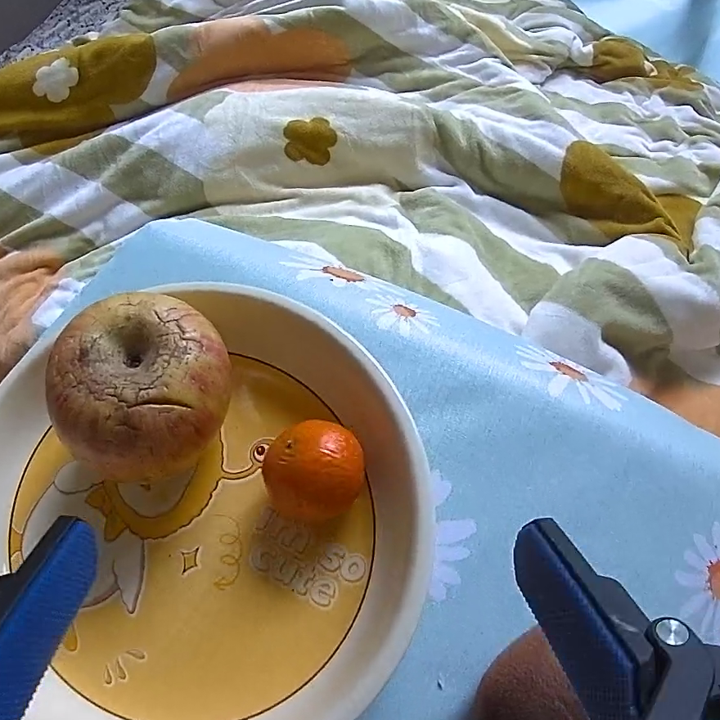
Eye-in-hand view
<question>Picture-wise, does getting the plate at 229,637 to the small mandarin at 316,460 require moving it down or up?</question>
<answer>up</answer>
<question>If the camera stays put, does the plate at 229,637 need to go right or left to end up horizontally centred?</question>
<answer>right</answer>
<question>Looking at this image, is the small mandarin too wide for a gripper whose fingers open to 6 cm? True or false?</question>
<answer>False.</answer>
